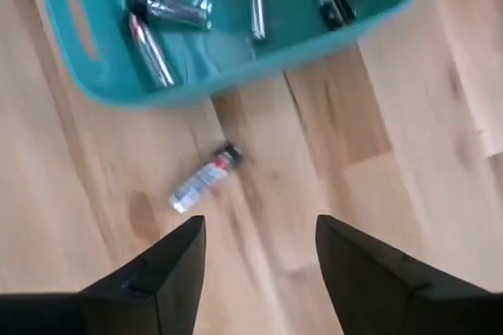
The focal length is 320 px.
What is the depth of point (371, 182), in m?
0.177
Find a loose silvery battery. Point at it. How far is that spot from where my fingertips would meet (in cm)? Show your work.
Where the fingertips would meet: at (264, 229), depth ≈ 10.9 cm
Loose silvery battery: at (205, 179), depth ≈ 19.0 cm
Forward = object depth - fingertip depth = 19.0 - 10.9 = 8.1 cm
Right of the fingertips ≈ -2.8 cm
Down from the fingertips ≈ -1.6 cm
Straight-line distance = √(forward² + right² + down²) = √(8.1² + (-2.8)² + (-1.6)²) = 8.7 cm
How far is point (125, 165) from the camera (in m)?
0.197
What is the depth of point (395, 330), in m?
0.063
